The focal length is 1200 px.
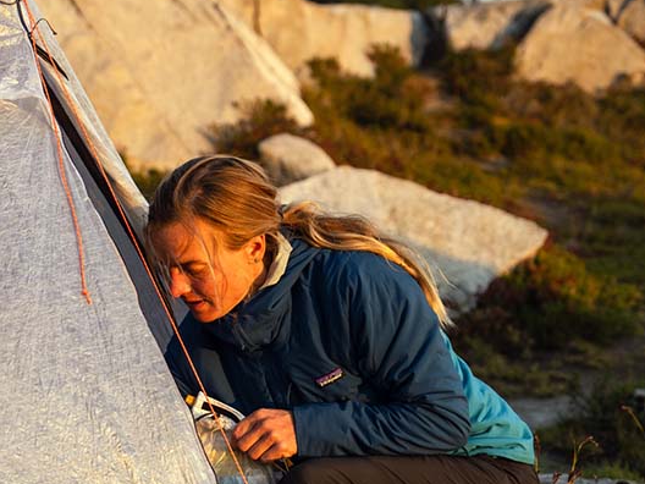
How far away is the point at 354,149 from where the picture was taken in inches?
608

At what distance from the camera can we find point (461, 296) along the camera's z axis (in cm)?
1078

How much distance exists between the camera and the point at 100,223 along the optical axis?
346 cm

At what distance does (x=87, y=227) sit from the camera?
340 cm

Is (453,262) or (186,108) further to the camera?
(186,108)

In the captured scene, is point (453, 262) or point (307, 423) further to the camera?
point (453, 262)

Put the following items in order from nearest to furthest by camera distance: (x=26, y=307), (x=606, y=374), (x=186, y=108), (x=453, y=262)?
(x=26, y=307)
(x=606, y=374)
(x=453, y=262)
(x=186, y=108)

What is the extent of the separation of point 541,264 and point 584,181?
18.7 ft

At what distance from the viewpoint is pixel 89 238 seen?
11.1ft

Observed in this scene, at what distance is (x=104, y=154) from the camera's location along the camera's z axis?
388 cm

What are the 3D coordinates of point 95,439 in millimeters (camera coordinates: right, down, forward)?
(-596, 519, 3110)

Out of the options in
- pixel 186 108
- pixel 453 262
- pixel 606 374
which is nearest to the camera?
pixel 606 374

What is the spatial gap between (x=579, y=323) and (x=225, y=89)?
6.63 metres

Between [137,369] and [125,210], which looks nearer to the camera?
[137,369]

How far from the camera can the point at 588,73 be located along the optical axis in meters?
21.4

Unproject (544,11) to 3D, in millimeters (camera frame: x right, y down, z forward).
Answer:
(3810, -3973, 21765)

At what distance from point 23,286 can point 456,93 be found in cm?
1752

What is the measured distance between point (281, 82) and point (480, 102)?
13.8 ft

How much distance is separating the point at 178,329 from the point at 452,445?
0.95 meters

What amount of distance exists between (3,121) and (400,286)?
1.26 meters

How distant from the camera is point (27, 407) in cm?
306

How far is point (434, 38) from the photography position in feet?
71.4

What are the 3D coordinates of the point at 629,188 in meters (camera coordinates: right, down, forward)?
(4.13, -0.70, 16.90)
